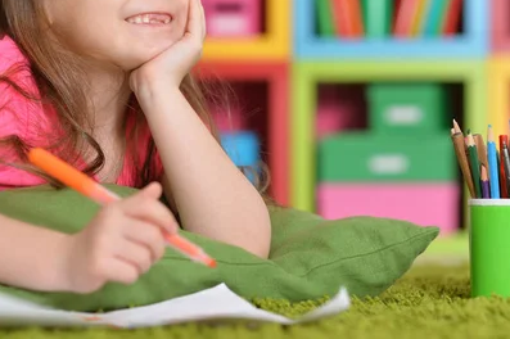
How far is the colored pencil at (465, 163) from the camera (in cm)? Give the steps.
Edge pixels: (453, 119), (473, 198)
True size across the line of sight: about 8.3 cm
Apparent size = sqrt((473 - 453)^2 + (198 - 119)^2) = 81 px
Focal length: about 1880 px
Depth = focal length * true size / apparent size = 1880 * 8.3 / 81 = 192.6 cm
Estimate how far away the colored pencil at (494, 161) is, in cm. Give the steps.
Edge pixels: (489, 124), (495, 198)
True size across the line of sight: about 7.4 cm
Apparent size = sqrt((495 - 489)^2 + (198 - 124)^2) = 74 px
Depth = focal length * true size / apparent size = 1880 * 7.4 / 74 = 188.0 cm
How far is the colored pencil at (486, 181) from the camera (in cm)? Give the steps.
Edge pixels: (483, 164), (486, 198)
True size across the line of sight: about 3.4 cm
Apparent size = sqrt((486 - 483)^2 + (198 - 164)^2) = 34 px
Depth = focal length * true size / apparent size = 1880 * 3.4 / 34 = 188.0 cm
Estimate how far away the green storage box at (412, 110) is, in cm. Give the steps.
Edge pixels: (367, 106), (449, 106)
True size across the line of sight: about 15.8 cm
Apparent size = 449 - 367 = 82 px
Depth = focal length * true size / apparent size = 1880 * 15.8 / 82 = 362.2 cm
